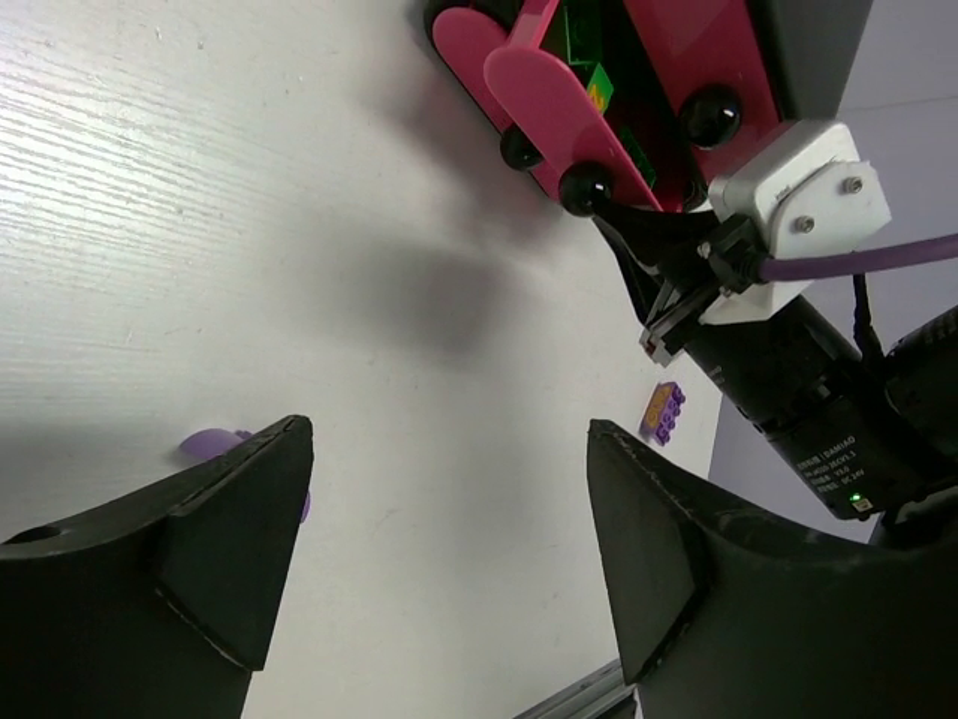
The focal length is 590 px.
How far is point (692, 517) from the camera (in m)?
0.083
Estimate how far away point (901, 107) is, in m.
0.710
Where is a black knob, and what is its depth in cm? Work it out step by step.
Location: (710, 116)
Edge pixels: (699, 90), (724, 141)
Size in the image = √((724 - 699)² + (141 - 90)²) = 57 px
Real size ≈ 2.8 cm
Depth = focal length · real size / size in the image = 590 · 2.8 / 57 = 29.0 cm
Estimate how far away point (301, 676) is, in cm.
34.8
